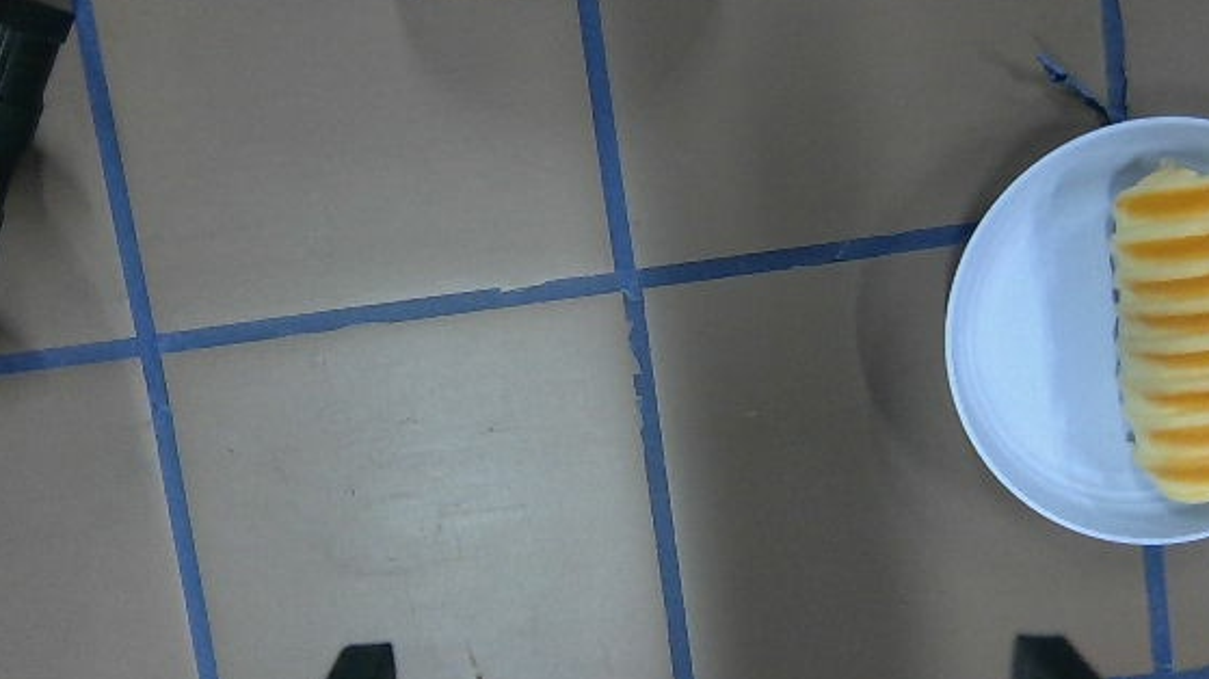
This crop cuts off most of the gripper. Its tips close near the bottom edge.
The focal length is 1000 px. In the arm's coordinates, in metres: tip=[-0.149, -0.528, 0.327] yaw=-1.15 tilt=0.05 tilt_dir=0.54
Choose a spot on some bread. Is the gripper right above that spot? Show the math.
Bread: at (1199, 366)
Where the gripper would land: (655, 376)
Offset right in the picture ≈ 0.240 m
Offset up in the picture ≈ 0.005 m
Picture right, in the arm's axes = (cos(yaw), sin(yaw)) = (cos(-1.15), sin(-1.15)) = (0.408, -0.913)
Picture up, in the arm's axes = (-sin(yaw), cos(yaw)) = (0.913, 0.408)
Move = offset right × picture right + offset up × picture up = 0.240 × (0.408, -0.913) + 0.005 × (0.913, 0.408) = (0.102, -0.217) m
New position = tip + move = (-0.149, -0.528) + (0.102, -0.217) = (-0.047, -0.745) m
Length of the move = √(0.102² + (-0.217)²) = 0.240 m
Lined up (within 0.02 m)? 0.240 ≥ 0.02, so no
